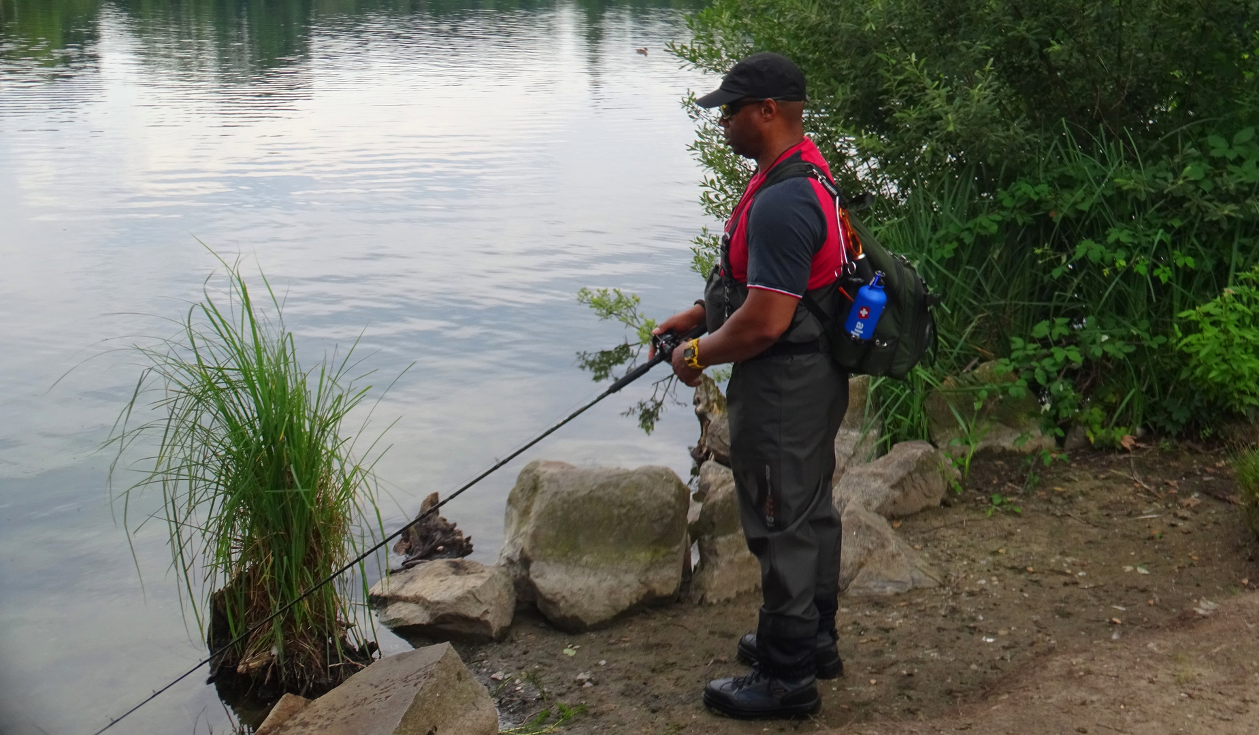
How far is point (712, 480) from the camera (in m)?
6.29
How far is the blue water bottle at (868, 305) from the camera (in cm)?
358.4
